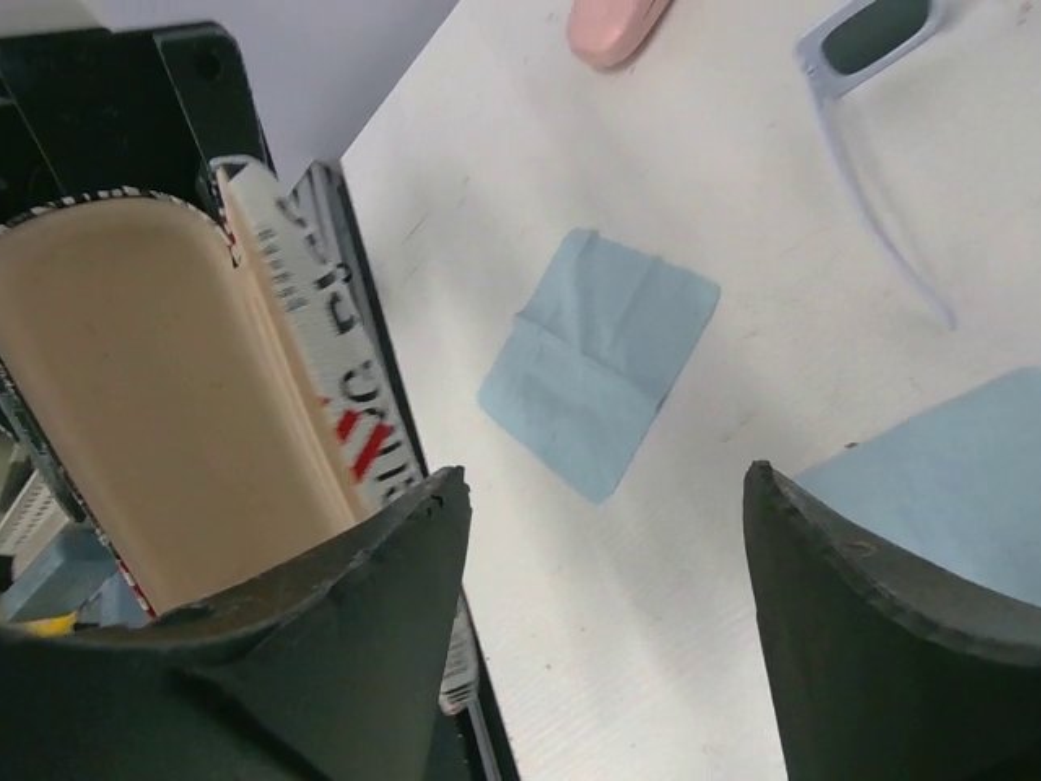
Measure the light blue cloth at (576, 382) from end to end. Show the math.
True span ≈ 13.2 cm
Opposite edges: (537, 454), (646, 256)
Span in pixels = √((646 - 537)² + (454 - 256)²) = 226 px
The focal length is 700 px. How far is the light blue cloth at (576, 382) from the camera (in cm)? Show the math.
Distance = focal length · true span / span in pixels = 700 · 13.2 / 226 = 40.9 cm
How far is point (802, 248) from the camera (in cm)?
34.2
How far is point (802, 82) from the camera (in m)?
0.372
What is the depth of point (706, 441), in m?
0.344
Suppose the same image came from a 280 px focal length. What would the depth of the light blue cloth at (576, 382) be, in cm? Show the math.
Distance = focal length · true span / span in pixels = 280 · 13.2 / 226 = 16.4 cm
